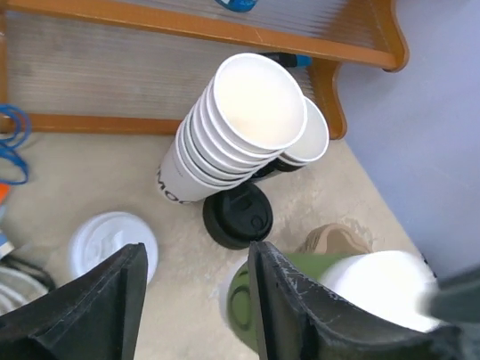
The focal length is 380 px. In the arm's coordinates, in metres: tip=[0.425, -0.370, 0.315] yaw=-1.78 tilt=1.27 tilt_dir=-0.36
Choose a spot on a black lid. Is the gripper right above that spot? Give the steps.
Black lid: at (238, 217)
Where the gripper would land: (83, 310)
Error right in the image: about 0.161 m
Error up in the image: about 0.112 m
Image right, in the arm's axes = (cos(yaw), sin(yaw)) = (cos(-1.78), sin(-1.78)) = (-0.208, -0.978)
Image up, in the arm's axes = (-sin(yaw), cos(yaw)) = (0.978, -0.208)
Move = error right * image right + error up * image up = 0.161 * (-0.208, -0.978) + 0.112 * (0.978, -0.208) = (0.076, -0.181) m
New position = tip + move = (0.425, -0.370) + (0.076, -0.181) = (0.501, -0.551) m
Length of the move = sqrt(0.076^2 + (-0.181)^2) = 0.196 m
Lined up (within 0.02 m)? 0.196 >= 0.02, so no
